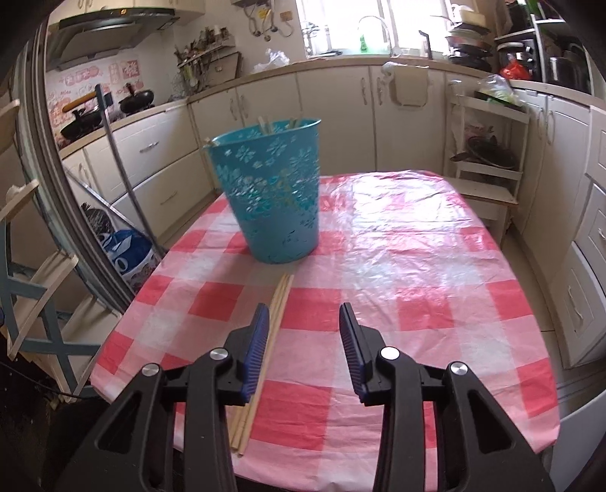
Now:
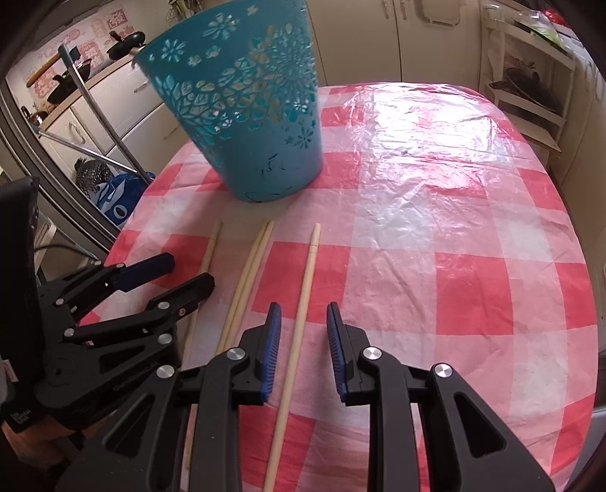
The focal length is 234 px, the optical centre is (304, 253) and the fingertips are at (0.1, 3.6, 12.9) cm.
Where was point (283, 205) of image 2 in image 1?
[294, 265]
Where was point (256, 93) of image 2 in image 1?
[288, 191]
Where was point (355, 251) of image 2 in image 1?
[344, 291]
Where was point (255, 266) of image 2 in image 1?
[279, 302]
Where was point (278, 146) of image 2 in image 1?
[295, 225]
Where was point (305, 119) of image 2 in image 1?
[312, 208]
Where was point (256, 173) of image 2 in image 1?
[279, 242]
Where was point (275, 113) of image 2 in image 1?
[296, 204]
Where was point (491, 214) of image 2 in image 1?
[434, 262]
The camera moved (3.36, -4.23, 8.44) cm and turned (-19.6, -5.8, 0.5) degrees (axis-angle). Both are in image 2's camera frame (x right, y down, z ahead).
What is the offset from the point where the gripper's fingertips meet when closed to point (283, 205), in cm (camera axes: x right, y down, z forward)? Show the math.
Same point in image 1: (294, 265)
Lens distortion: small
With the camera's turn undone = (294, 265) rotated by (19.6, 5.8, -0.5) degrees = (318, 183)
Disparity in x = 318 - 283 = 35 px
Pixels from centre = 318 - 304 = 14 px
Depth = (focal length × move right - pixels from centre × move ahead) / disparity = (234 × 3.36 - 14 × 8.44) / 35 = (786.24 - 118.16) / 35 = 668.08 / 35 = 19.1 cm
Right of the camera = (x - centre x) × depth / focal length = (283 - 304) × 19.1 / 234 = -1.7 cm
Down from the camera = (y - centre y) × depth / focal length = (205 - 253) × 19.1 / 234 = -3.9 cm
Offset = (right, down, depth) - fingertips = (-1.7, -3.9, 19.1) - (0.1, 3.6, 12.9) = (-1.8, -7.5, 6.2) cm
Between the fingers? no
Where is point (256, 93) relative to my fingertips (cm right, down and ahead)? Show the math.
Same point in image 1: (288, 191)
Lens distortion: too large to triangulate
Estimated depth ≈ 11.2 cm
Right of the camera ≈ -2.9 cm
Down from the camera ≈ -9.5 cm
Offset = (right, down, depth) - fingertips = (-2.9, -9.5, 11.2) - (0.1, 3.6, 12.9) = (-3.0, -13.1, -1.7) cm
Between the fingers? no
